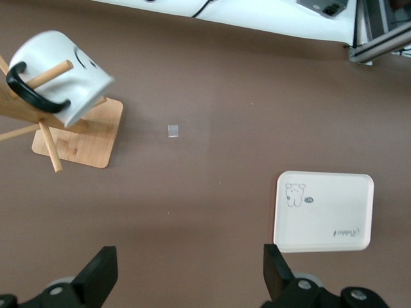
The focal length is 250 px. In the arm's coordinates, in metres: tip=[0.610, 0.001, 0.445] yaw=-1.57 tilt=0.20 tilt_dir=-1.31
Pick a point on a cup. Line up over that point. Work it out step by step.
Cup: pixel (60, 77)
Where the gripper would land: (167, 176)
Error right in the image: about -0.126 m
Error up in the image: about 0.152 m
Image right, in the arm's axes = (cos(yaw), sin(yaw)) = (cos(-1.57), sin(-1.57)) = (0.001, -1.000)
Image up, in the arm's axes = (-sin(yaw), cos(yaw)) = (1.000, 0.001)
Move = error right * image right + error up * image up = -0.126 * (0.001, -1.000) + 0.152 * (1.000, 0.001) = (0.152, 0.126) m
Goal = tip + move = (0.610, 0.001) + (0.152, 0.126) = (0.762, 0.127) m
Length of the move = sqrt(0.152^2 + 0.126^2) = 0.197 m
Lined up before the move (within 0.02 m)? 0.197 >= 0.02, so no
